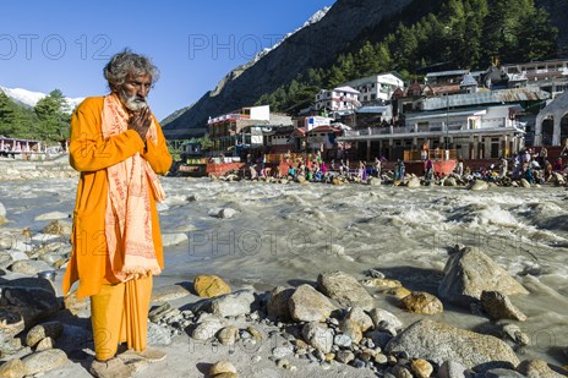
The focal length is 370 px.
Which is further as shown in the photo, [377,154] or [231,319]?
[377,154]

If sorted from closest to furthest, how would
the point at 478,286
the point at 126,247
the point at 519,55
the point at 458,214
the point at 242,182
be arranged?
the point at 126,247, the point at 478,286, the point at 458,214, the point at 242,182, the point at 519,55

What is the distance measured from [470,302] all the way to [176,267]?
3876mm

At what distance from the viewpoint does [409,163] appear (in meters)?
27.2

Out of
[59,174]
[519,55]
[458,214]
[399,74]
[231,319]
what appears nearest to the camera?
[231,319]

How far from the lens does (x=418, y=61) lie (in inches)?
2833

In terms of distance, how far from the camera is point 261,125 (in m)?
56.2

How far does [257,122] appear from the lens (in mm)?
56975

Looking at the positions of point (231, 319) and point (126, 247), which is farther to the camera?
point (231, 319)

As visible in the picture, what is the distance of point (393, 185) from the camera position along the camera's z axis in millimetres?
22091

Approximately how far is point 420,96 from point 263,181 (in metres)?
24.3

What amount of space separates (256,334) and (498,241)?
6.25 meters

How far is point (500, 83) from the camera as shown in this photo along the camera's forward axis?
49.5 metres

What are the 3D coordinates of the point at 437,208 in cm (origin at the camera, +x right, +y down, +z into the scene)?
(489, 62, 1136)

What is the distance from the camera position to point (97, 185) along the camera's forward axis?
7.35 ft

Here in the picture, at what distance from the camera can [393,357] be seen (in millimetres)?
2551

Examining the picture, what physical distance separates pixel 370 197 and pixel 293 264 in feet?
36.0

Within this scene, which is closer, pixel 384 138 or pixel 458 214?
pixel 458 214

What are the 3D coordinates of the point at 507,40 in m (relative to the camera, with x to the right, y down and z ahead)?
(37.42, -24.80, 58.28)

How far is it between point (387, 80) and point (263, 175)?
41.3m

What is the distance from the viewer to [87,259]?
2223mm

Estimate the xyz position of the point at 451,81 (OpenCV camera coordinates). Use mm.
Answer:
(25824, -16635, 54487)

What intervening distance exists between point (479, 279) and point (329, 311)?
1.92m
